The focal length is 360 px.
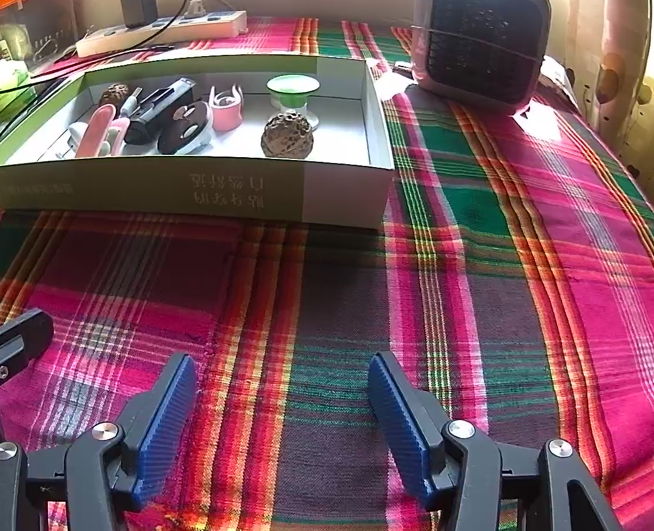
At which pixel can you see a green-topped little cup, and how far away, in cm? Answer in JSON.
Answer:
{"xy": [293, 88], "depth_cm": 20.2}

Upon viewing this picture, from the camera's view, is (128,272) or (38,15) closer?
(128,272)

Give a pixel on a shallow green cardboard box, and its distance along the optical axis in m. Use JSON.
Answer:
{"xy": [188, 195], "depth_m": 0.158}

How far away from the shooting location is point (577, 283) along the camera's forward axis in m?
0.166

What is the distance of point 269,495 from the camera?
3.79 inches

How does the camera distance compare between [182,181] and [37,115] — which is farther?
[37,115]

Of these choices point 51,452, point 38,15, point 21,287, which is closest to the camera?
point 51,452

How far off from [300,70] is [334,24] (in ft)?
1.017

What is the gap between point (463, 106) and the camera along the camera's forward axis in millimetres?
283

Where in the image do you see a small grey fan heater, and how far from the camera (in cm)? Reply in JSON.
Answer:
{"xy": [481, 34], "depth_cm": 22.9}

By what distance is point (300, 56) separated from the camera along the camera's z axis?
0.235 metres

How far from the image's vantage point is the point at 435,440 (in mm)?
73

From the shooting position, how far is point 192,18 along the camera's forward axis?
1.266 ft

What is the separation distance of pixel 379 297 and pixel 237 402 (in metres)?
0.071

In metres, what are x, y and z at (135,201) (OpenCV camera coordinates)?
(-0.096, -0.033, 0.161)

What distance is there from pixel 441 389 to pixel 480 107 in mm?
263

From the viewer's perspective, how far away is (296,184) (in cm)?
15.1

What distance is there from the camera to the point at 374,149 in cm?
19.4

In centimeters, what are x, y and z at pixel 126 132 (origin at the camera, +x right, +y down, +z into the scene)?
(-13.1, -9.0, 20.1)

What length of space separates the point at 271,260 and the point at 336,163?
50 mm
